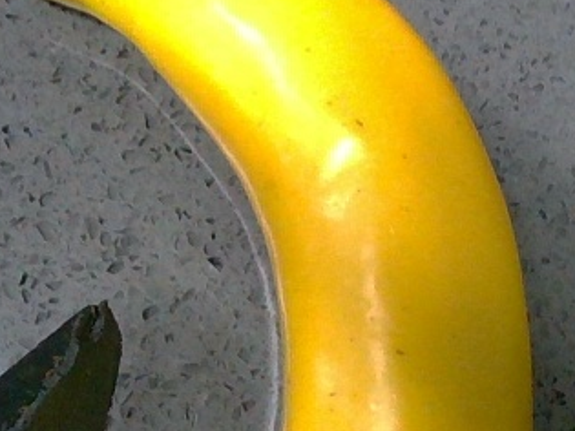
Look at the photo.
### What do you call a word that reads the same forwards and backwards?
A palindrome

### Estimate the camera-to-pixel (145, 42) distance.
approx. 0.12m

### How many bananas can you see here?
There is one banana.

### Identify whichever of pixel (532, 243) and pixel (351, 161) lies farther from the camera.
pixel (532, 243)

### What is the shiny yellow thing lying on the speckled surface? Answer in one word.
Banana

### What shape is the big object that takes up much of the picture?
Curved, like a crescent

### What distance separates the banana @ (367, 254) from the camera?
approx. 0.10m

